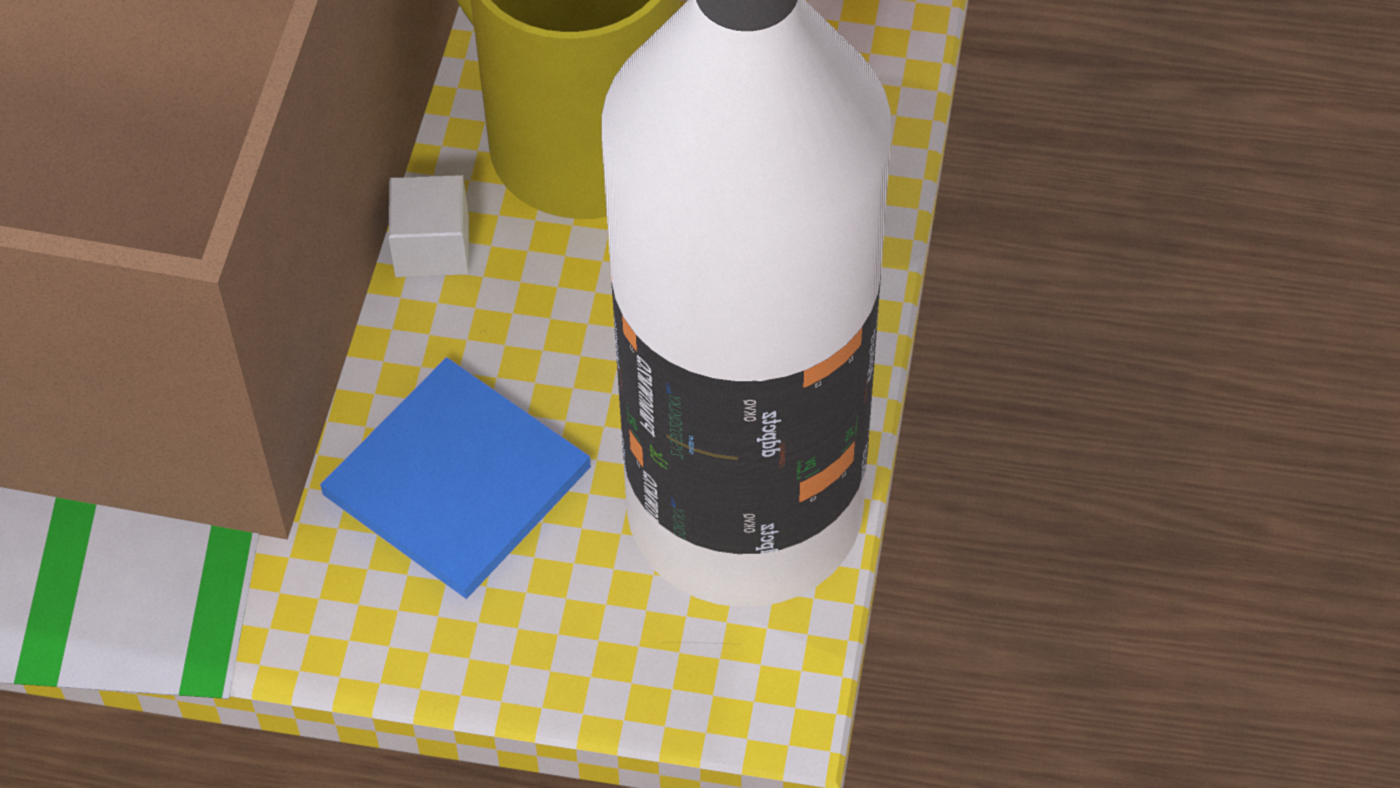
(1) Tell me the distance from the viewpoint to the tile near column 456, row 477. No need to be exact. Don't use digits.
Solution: one hundred eight centimetres
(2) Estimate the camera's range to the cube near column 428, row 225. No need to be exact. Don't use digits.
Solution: one hundred twelve centimetres
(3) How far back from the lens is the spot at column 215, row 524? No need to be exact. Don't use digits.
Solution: one hundred eight centimetres
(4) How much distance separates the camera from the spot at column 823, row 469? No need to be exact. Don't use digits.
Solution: ninety-nine centimetres
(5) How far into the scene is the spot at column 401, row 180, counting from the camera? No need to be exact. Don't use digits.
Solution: one hundred thirteen centimetres
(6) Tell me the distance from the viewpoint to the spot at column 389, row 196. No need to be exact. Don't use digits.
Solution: one hundred twelve centimetres
